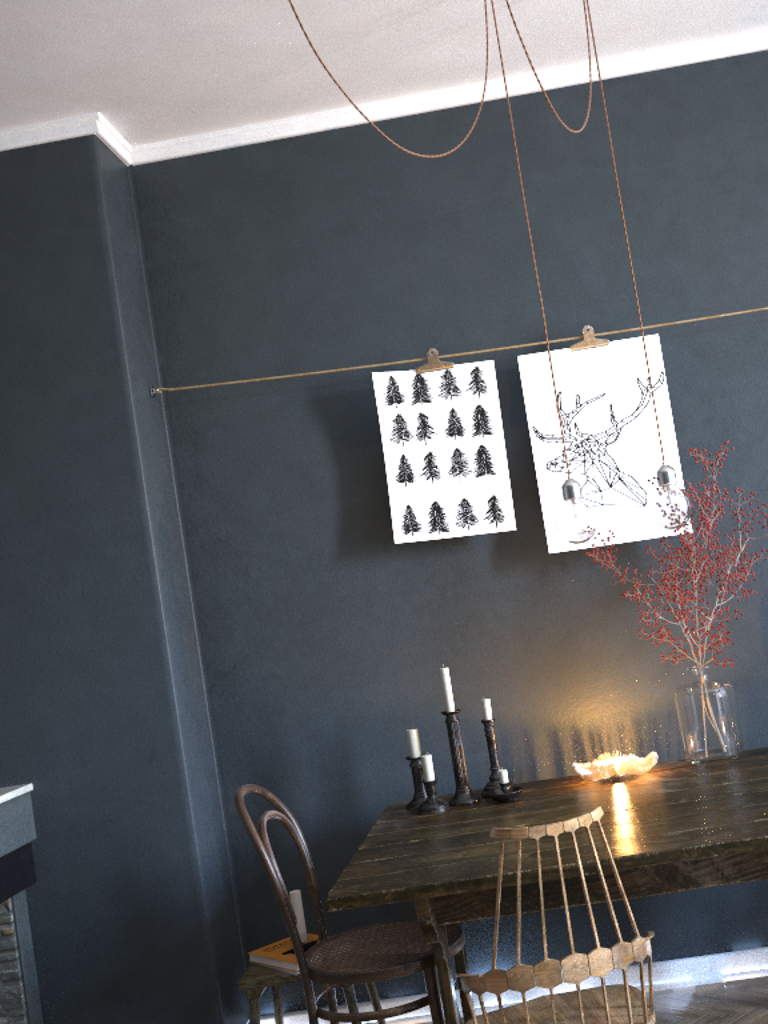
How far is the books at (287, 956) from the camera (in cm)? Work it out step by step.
Opposite edges: (249, 954), (317, 941)
True size ≈ 21.4 cm
Apparent size = √((317 − 249)² + (954 − 941)²) = 69 px
Focal length ≈ 1180 px
Distance = focal length × true size ÷ apparent size = 1180 × 21.4 ÷ 69 = 366.0 cm
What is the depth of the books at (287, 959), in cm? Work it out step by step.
Opposite edges: (251, 951), (314, 950)
True size ≈ 19.2 cm
Apparent size = √((314 − 251)² + (951 − 950)²) = 63 px
Distance = focal length × true size ÷ apparent size = 1180 × 19.2 ÷ 63 = 359.6 cm
